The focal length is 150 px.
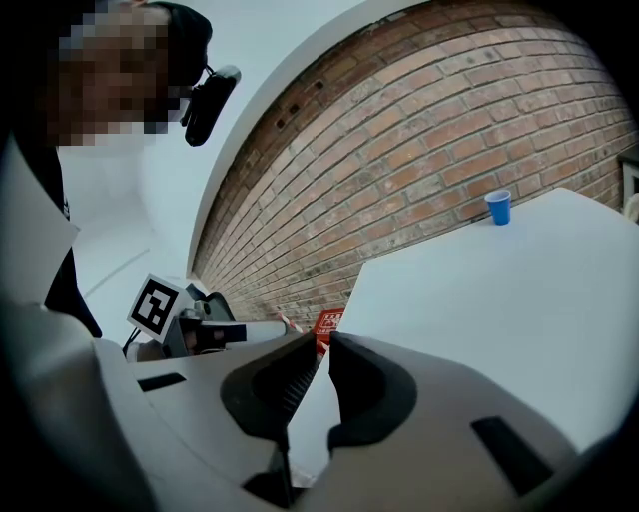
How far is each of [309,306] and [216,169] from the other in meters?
0.93

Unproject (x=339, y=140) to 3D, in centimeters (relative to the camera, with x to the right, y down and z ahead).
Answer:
(6.0, -38.7, 42.8)

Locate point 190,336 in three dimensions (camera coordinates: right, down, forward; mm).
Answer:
(-156, 95, 131)

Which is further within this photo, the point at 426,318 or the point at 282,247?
the point at 282,247

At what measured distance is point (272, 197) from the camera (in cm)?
65.5

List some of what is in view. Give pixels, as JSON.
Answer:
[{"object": "small blue cup", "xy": [499, 208]}]

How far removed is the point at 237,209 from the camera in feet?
2.61

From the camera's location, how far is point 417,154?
0.36 meters

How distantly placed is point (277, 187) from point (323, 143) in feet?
0.91

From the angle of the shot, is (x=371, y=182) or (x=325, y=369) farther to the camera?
(x=371, y=182)

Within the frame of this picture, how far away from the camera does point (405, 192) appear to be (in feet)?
1.41

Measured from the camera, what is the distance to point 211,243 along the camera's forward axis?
1140 mm

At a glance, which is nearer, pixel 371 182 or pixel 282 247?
pixel 371 182

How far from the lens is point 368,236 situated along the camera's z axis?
0.56 meters

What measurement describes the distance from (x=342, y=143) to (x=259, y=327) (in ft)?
1.81

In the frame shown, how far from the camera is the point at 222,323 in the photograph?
150 mm

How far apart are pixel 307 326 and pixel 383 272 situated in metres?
0.91

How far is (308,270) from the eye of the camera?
798 mm
